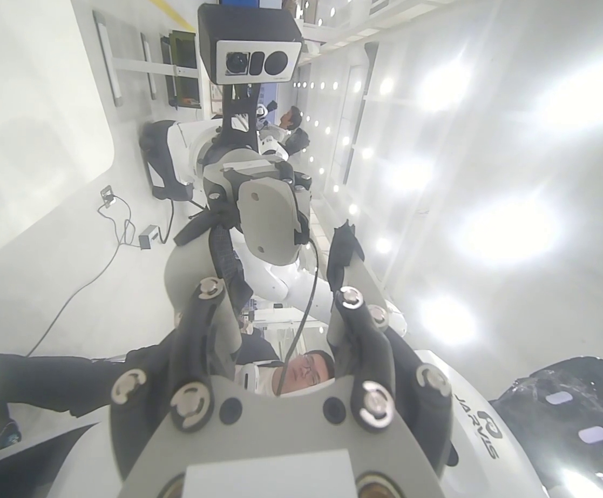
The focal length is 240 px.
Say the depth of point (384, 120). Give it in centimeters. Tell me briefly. Looking through the camera, point (384, 120) is about 478.9 centimeters away.
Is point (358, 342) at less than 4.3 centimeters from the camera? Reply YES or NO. NO.
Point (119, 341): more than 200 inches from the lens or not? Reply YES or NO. NO.
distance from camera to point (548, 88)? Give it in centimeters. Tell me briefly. The distance between the lens and point (548, 88) is 290.2 centimeters.
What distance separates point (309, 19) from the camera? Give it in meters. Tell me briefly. The depth of point (309, 19) is 5.432 meters.
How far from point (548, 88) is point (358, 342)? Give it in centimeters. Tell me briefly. Between point (358, 342) and point (548, 88), the distance is 444.8 centimeters.
